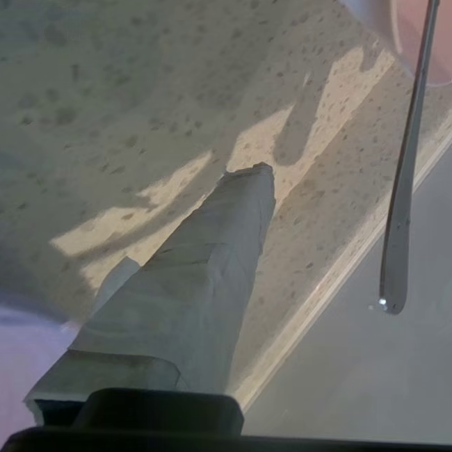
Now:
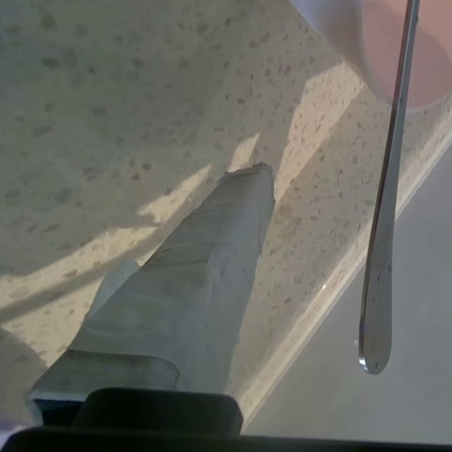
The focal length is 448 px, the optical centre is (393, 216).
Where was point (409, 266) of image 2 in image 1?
[421, 239]
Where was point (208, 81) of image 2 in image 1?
[255, 52]
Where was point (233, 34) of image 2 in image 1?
[279, 12]
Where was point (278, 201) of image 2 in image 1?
[303, 175]
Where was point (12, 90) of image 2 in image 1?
[106, 42]
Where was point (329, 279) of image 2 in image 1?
[348, 246]
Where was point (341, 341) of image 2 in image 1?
[356, 306]
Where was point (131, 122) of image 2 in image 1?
[190, 81]
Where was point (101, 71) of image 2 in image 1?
[173, 33]
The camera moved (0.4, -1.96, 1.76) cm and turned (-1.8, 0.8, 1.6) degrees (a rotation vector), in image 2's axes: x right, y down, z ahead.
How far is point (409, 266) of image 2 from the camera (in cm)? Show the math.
In image 1: (421, 239)
Lens distortion: small
Without the rotation = (421, 239) rotated by (1.8, -0.8, -1.6) degrees = (415, 224)
Shift in y = 224 − 266 = -42 px
Pixels from centre = 224 − 216 = 8 px
Depth = (focal length × move down − pixels from centre × move ahead) / shift = (448 × (-1.96) − 8 × 1.76) / (-42) = (-878.08 − 14.08) / (-42) = -892.16 / (-42) = 21.2 cm
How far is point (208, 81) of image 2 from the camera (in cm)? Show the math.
In image 1: (255, 52)
Lens distortion: small
Without the rotation = (255, 52) rotated by (1.8, -0.8, -1.6) degrees = (242, 39)
Shift in y = 39 − 81 = -42 px
Pixels from centre = 39 − 216 = -177 px
Depth = (focal length × move down − pixels from centre × move ahead) / shift = (448 × (-1.96) − (-177) × 1.76) / (-42) = (-878.08 − (-311.52)) / (-42) = -566.56 / (-42) = 13.5 cm
